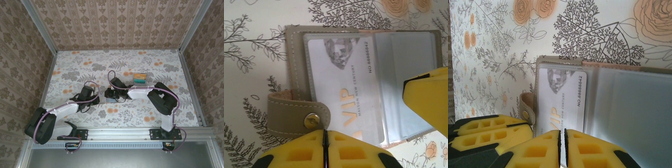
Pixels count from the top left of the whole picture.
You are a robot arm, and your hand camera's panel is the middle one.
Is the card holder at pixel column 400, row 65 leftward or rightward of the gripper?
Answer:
right
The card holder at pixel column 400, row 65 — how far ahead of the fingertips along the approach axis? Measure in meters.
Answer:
0.063
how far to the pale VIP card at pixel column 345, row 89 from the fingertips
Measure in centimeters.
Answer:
3.7
